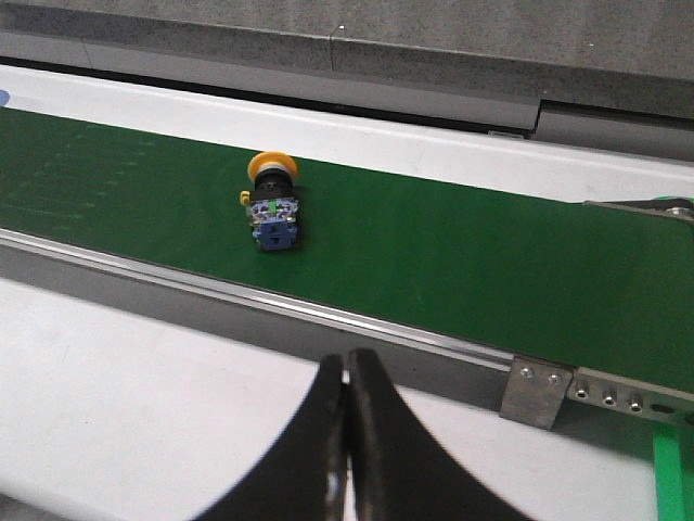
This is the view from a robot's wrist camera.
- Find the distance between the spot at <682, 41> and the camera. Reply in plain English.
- In this image, the depth of the spot at <682, 41> is roughly 20.6 inches.
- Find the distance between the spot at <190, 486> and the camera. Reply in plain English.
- In this image, the depth of the spot at <190, 486> is roughly 13.0 inches.
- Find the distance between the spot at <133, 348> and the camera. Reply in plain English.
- In this image, the depth of the spot at <133, 348> is roughly 15.9 inches.
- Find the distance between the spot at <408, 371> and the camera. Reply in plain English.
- In this image, the depth of the spot at <408, 371> is roughly 14.8 inches.
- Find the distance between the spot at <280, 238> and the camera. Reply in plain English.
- In this image, the depth of the spot at <280, 238> is roughly 14.5 inches.
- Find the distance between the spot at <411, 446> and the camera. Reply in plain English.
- In this image, the depth of the spot at <411, 446> is roughly 3.0 inches.
